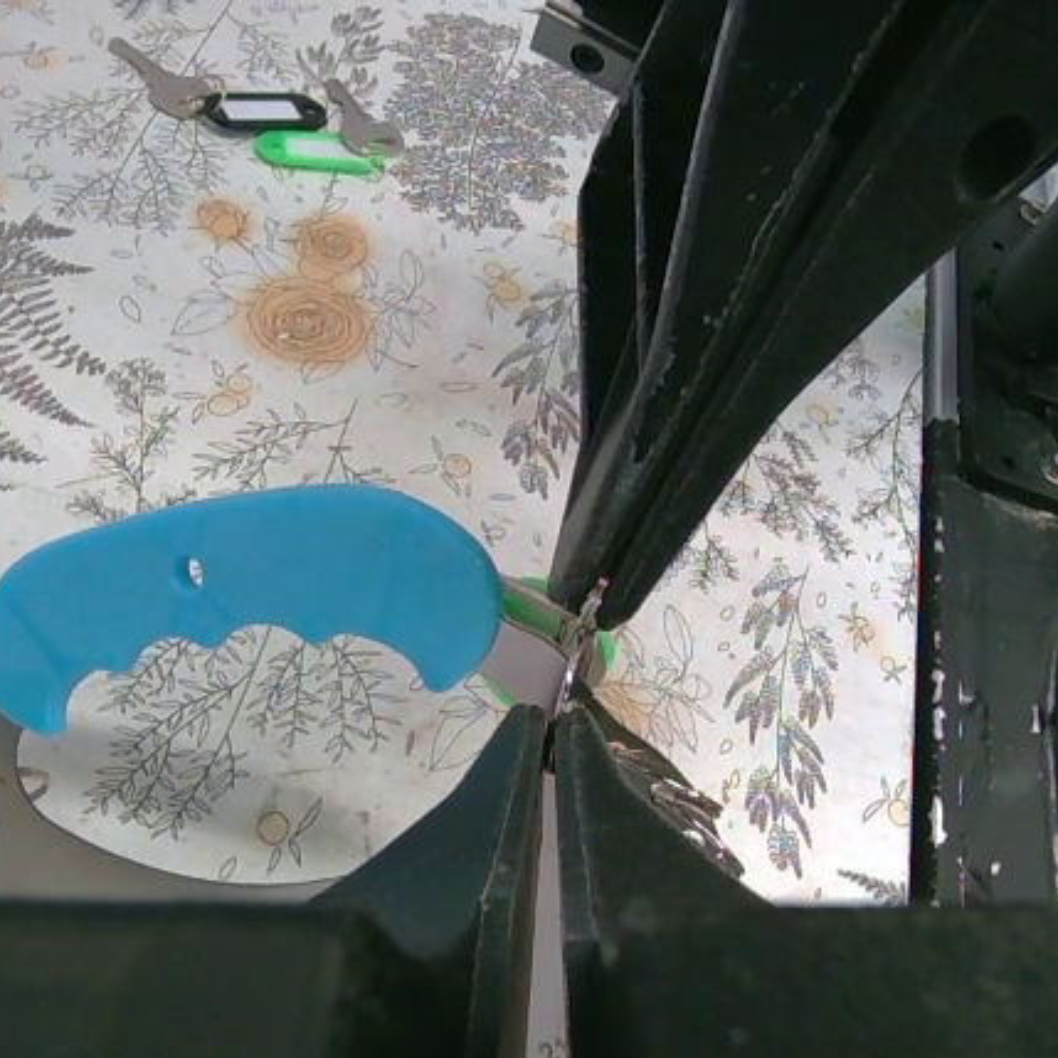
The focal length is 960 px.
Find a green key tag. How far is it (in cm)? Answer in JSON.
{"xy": [284, 149], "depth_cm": 37.0}
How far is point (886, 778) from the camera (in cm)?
29.6
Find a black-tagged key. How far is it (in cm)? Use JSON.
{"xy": [242, 109], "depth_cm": 37.2}
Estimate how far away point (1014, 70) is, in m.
0.102
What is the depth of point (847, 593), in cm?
32.9
